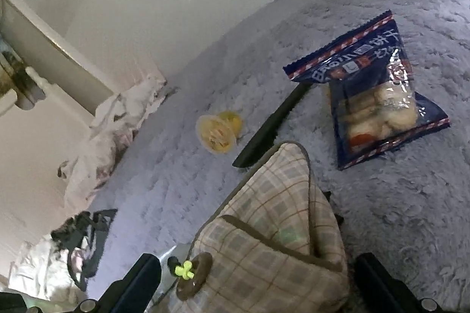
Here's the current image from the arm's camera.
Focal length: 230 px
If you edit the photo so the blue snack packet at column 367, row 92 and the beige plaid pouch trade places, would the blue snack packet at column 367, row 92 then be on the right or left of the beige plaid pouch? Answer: left
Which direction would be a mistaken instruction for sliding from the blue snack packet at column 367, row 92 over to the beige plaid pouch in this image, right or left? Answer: right
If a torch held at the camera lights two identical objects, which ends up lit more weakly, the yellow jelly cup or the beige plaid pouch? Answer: the yellow jelly cup
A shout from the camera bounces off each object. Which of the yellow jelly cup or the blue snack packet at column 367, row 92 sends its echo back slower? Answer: the yellow jelly cup
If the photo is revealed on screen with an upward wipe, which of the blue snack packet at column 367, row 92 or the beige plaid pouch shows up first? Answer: the beige plaid pouch
